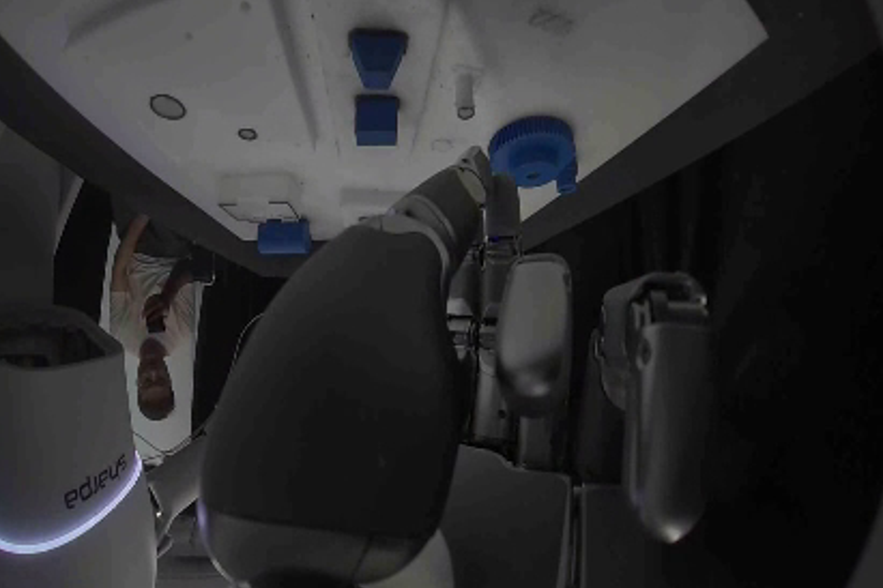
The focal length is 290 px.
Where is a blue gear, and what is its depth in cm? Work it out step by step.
Location: (531, 151)
Opposite edges: (533, 116), (533, 185)
Apparent size = 185 - 116 = 69 px
Physical size ≈ 4.3 cm
Distance = focal length × physical size / apparent size = 290 × 4.3 / 69 = 18.1 cm
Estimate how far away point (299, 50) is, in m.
0.116
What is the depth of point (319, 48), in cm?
10.6
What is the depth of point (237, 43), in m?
0.096
